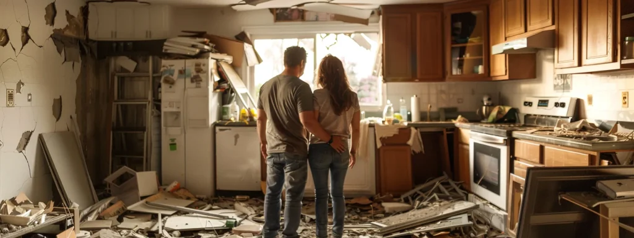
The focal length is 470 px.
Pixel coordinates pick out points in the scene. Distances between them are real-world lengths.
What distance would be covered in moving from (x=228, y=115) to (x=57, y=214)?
2036mm

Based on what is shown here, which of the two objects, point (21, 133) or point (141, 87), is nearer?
point (21, 133)

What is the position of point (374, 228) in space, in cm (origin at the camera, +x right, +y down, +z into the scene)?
(45, 85, 364)

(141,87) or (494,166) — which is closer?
(494,166)

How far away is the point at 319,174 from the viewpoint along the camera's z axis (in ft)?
9.33

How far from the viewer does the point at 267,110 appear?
2.87 meters

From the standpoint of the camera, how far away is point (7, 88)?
3543 millimetres

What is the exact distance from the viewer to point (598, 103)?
3.37 meters

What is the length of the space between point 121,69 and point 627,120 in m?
4.57

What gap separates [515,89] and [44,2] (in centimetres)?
437

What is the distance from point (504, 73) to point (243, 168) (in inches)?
104

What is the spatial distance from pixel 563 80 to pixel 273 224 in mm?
2583

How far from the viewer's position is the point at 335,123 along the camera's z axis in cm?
283

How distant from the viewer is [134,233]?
3.50 m

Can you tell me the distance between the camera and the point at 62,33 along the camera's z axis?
4.29 metres

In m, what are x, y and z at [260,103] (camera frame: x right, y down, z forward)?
(-0.36, -0.10, 2.98)

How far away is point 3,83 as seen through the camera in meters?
3.49

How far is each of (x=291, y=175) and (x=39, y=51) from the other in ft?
8.66

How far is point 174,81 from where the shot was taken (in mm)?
4633

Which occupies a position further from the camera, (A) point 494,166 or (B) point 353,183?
(B) point 353,183

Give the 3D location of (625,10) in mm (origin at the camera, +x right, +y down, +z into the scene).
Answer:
(1854, -649, 2811)
